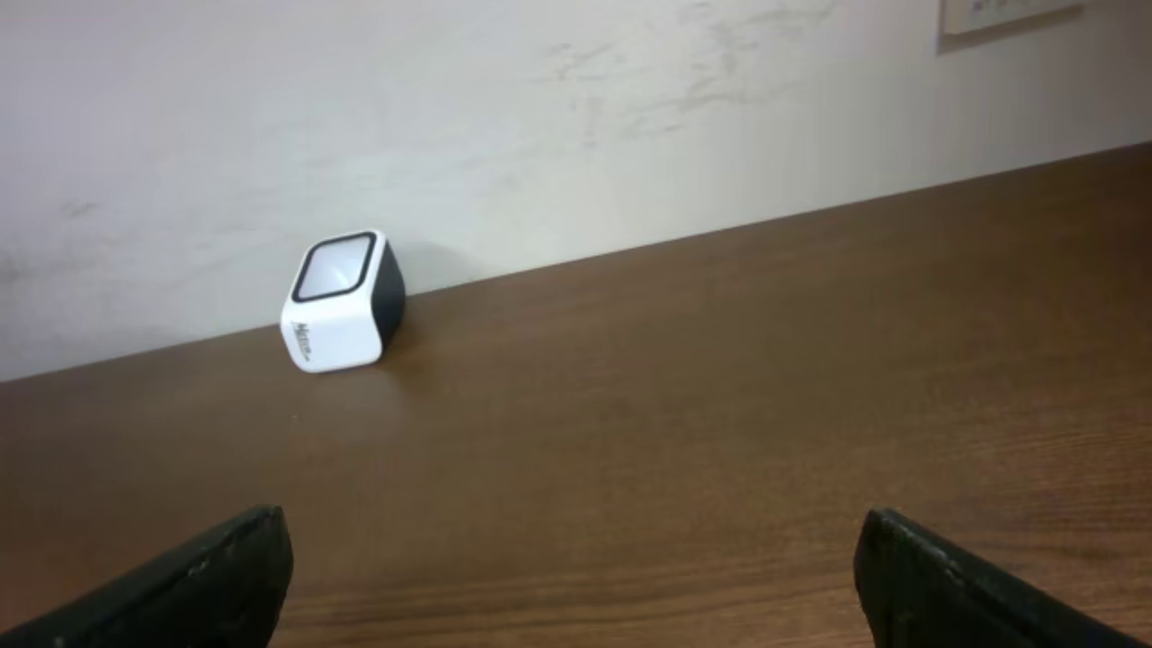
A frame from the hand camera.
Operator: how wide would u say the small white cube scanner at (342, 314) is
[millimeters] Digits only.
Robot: 115
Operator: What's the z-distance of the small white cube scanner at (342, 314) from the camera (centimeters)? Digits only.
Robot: 51.1
